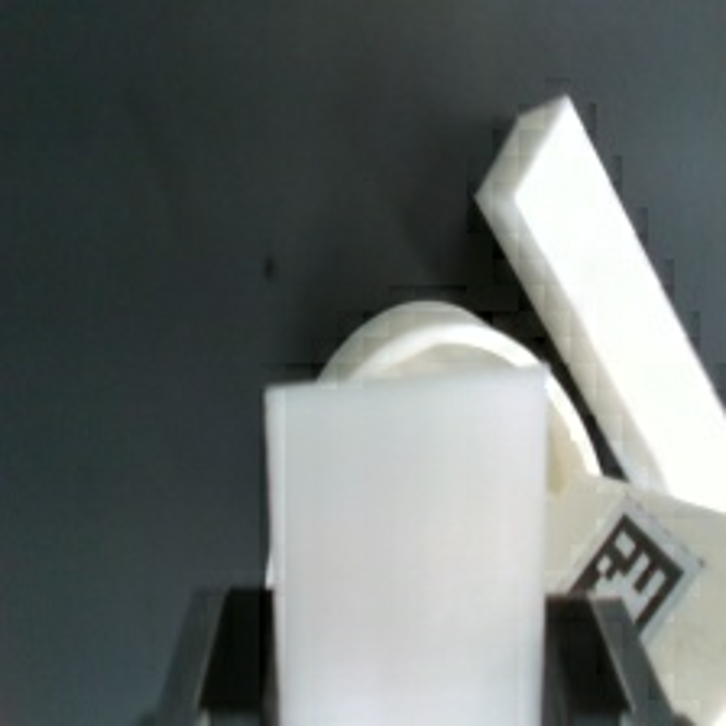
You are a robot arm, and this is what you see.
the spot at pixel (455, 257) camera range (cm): 16.9
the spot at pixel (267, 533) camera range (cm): 16.8
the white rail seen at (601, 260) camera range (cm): 14.4
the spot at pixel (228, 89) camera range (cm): 15.6
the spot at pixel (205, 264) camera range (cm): 15.9
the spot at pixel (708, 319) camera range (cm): 18.2
